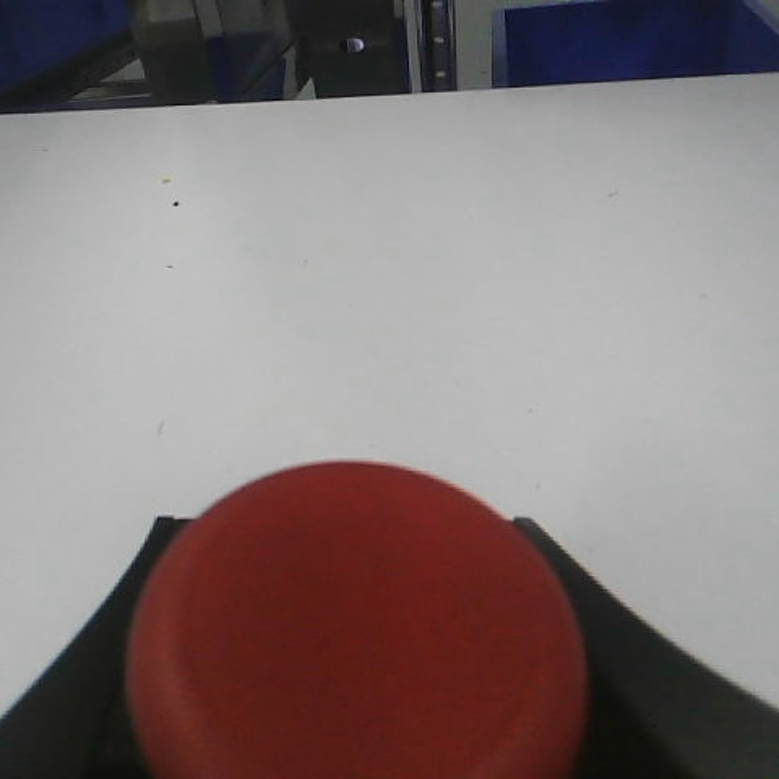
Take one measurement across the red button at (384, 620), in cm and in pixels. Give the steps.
Real size ~ 4.3 cm
Edge pixels: (135, 620), (575, 620)
Size in the image = 575 - 135 = 440 px
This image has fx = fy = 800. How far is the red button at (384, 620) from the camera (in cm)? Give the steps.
Depth = focal length * real size / size in the image = 800 * 4.3 / 440 = 7.8 cm
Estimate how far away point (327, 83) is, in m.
0.440
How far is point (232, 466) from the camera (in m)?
0.169
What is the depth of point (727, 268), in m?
0.196
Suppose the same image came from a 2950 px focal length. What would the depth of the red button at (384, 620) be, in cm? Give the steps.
Depth = focal length * real size / size in the image = 2950 * 4.3 / 440 = 28.8 cm
